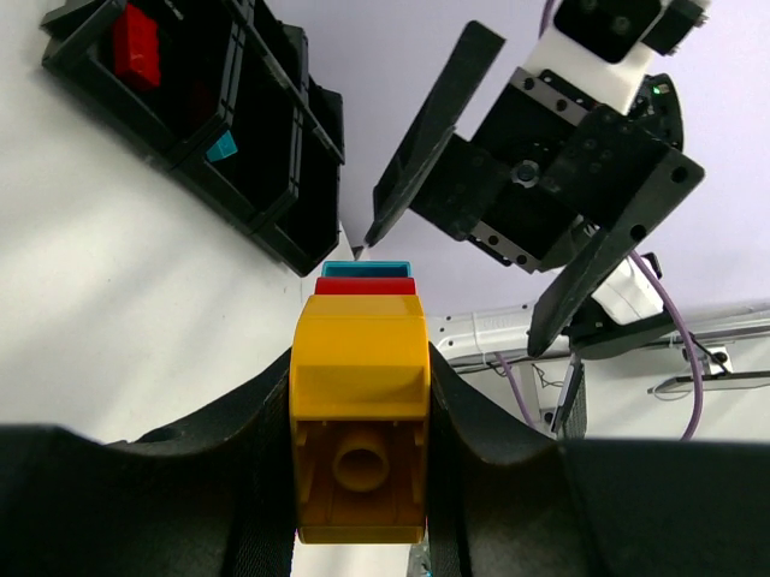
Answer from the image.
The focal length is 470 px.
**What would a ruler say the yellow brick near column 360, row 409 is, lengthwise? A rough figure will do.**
approximately 3 inches

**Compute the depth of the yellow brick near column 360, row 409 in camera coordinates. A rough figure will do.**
approximately 4 inches

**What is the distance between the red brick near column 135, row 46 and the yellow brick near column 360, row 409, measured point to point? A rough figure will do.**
approximately 17 inches

